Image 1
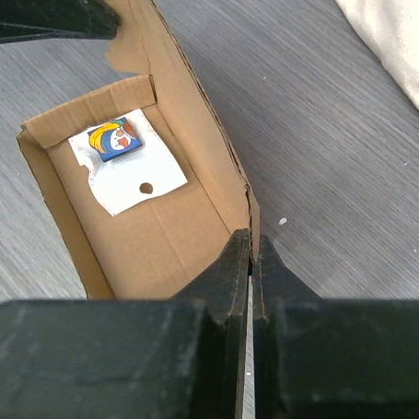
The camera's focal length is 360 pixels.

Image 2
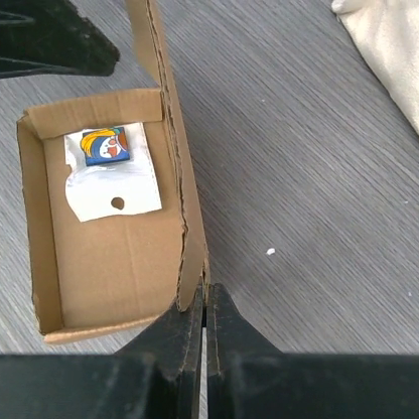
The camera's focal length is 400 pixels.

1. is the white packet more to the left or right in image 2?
left
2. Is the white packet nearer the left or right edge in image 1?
left
